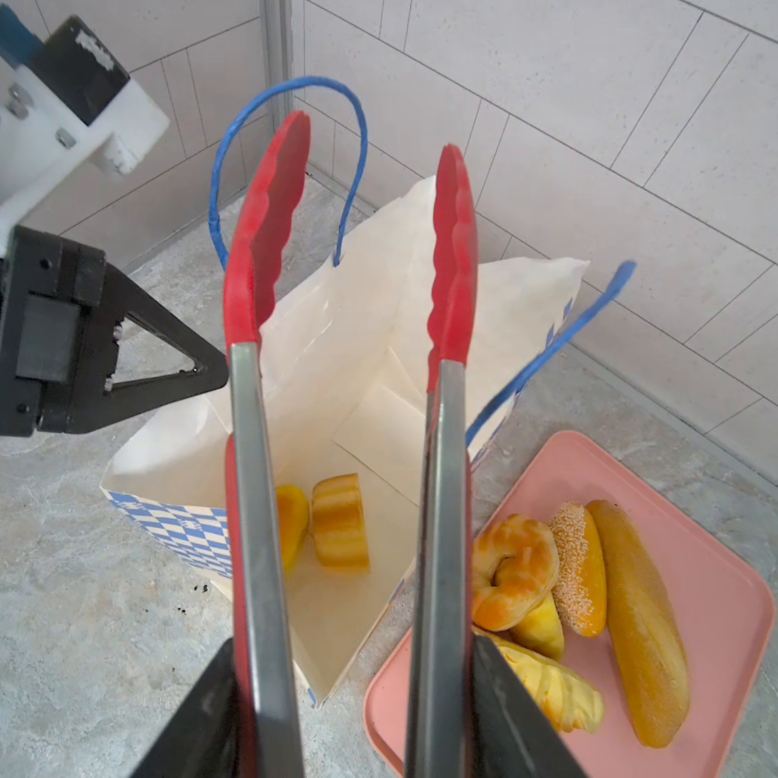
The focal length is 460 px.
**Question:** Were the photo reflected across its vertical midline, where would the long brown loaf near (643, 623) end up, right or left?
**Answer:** left

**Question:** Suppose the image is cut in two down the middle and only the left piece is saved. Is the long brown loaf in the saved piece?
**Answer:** no

